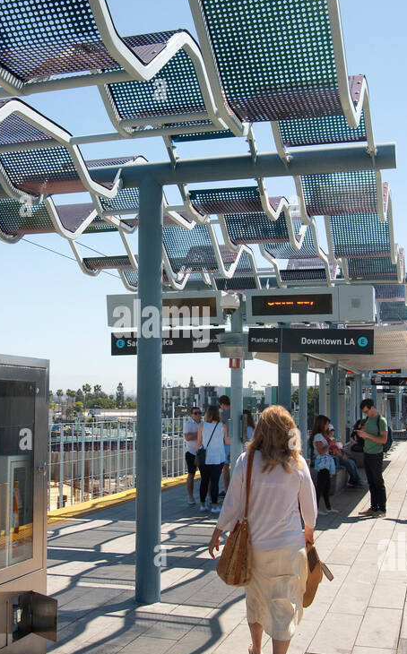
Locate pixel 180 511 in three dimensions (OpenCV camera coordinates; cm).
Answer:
(-38, 300, 1306)

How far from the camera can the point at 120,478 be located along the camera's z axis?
15.6 m

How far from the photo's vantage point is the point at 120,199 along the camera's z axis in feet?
34.1

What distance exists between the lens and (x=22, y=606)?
5.06 metres

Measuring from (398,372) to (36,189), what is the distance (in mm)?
28265

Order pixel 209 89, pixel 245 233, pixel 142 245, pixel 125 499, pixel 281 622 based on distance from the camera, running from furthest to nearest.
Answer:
1. pixel 125 499
2. pixel 245 233
3. pixel 142 245
4. pixel 209 89
5. pixel 281 622

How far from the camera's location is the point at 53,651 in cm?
577

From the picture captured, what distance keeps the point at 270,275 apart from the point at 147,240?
27.6ft

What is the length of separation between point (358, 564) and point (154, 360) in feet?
11.6

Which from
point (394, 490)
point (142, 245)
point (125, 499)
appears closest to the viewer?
point (142, 245)

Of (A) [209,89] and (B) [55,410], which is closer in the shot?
(A) [209,89]

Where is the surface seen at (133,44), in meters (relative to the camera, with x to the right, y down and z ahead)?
(-0.51, -2.03, 5.92)

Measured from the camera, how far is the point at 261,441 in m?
5.11

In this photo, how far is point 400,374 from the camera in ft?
124

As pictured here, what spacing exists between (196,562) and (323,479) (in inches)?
181

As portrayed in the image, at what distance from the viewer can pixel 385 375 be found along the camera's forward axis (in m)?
37.2

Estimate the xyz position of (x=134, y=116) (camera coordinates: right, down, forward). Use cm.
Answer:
(-55, -167, 651)

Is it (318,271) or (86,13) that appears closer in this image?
(86,13)

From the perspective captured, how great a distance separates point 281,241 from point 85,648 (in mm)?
7119

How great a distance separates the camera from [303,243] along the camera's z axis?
1328 cm

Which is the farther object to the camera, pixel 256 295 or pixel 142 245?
pixel 256 295

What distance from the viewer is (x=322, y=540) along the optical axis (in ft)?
34.6

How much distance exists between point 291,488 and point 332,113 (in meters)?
3.00
